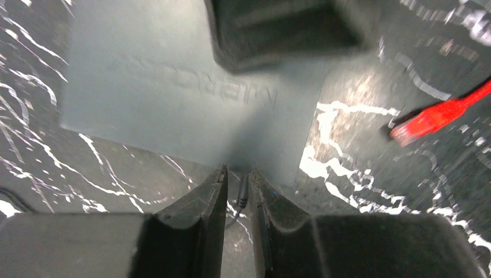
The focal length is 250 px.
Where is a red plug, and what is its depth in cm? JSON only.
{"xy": [431, 119], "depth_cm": 15.5}
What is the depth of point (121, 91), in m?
0.180
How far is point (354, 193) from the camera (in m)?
0.178
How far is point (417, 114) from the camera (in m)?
0.164
